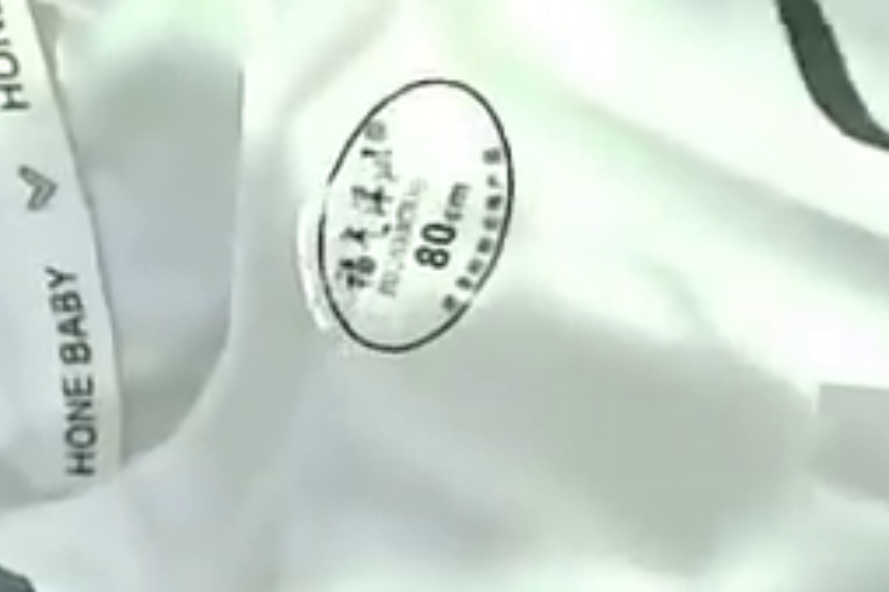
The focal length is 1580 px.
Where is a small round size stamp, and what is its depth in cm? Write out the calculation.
Location: (414, 222)
Opposite edges: (352, 341), (474, 97)
Span in the image = sqrt((474 - 352)^2 + (341 - 97)^2) = 273 px
Actual span ≈ 3.3 cm
Distance from the camera = focal length * actual span / span in the image = 1580 * 3.3 / 273 = 19.1 cm
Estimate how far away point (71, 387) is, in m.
0.200
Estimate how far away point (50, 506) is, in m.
0.197
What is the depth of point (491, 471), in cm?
20.3
